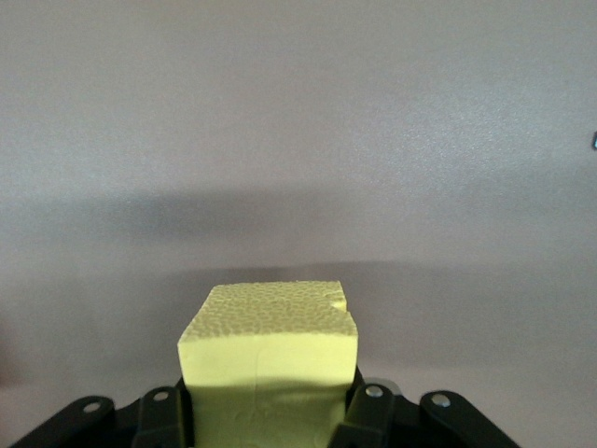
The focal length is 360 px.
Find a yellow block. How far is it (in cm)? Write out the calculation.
Position in the image: (268, 349)
Endpoints: (181, 364), (355, 364)
Size in the image = 355 - 181 = 174 px
True size ≈ 5.7 cm
Distance from the camera = focal length * true size / size in the image = 360 * 5.7 / 174 = 11.8 cm
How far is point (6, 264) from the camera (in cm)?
24.4
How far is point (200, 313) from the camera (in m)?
0.133
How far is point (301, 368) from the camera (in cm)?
11.5
